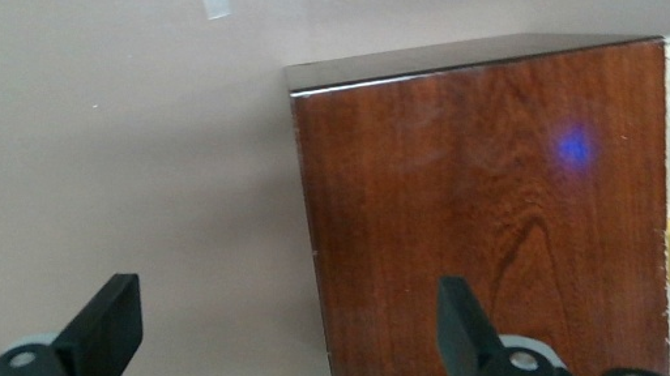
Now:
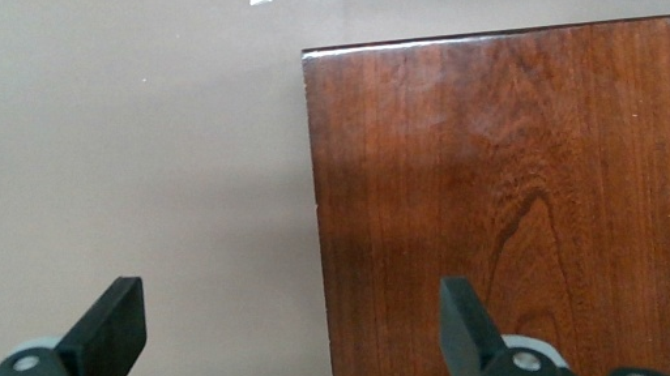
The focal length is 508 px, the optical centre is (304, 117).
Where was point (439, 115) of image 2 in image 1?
[437, 151]
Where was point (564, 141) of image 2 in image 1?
[559, 167]
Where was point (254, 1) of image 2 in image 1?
[212, 16]
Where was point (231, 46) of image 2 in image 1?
[191, 64]
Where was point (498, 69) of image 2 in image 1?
[494, 101]
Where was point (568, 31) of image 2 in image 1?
[561, 58]
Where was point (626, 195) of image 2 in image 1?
[616, 214]
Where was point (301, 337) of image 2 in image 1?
[283, 355]
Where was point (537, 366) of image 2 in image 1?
on the gripper
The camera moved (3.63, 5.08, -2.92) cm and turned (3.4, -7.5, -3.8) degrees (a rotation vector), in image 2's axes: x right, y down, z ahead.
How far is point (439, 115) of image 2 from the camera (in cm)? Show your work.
Same point in image 1: (437, 151)
Lens distortion: small
With the camera's turn undone = (437, 151) rotated by (-3.4, 7.5, 3.8) degrees = (508, 195)
Disparity in y = 195 − 115 = 80 px
Pixels from centre = 195 − 117 = 78 px
Depth = (focal length × move down − pixels from centre × move ahead) / disparity = (508 × 5.08 − 78 × (-2.92)) / 80 = (2580.64 − (-227.76)) / 80 = 2808.4 / 80 = 35.1 cm
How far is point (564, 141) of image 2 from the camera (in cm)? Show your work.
Same point in image 1: (559, 167)
Lens distortion: small
With the camera's turn undone = (559, 167) rotated by (-3.4, 7.5, 3.8) degrees = (646, 224)
Disparity in y = 224 − 141 = 83 px
Pixels from centre = 224 − 117 = 107 px
Depth = (focal length × move down − pixels from centre × move ahead) / disparity = (508 × 5.08 − 107 × (-2.92)) / 83 = (2580.64 − (-312.44)) / 83 = 2893.08 / 83 = 34.9 cm
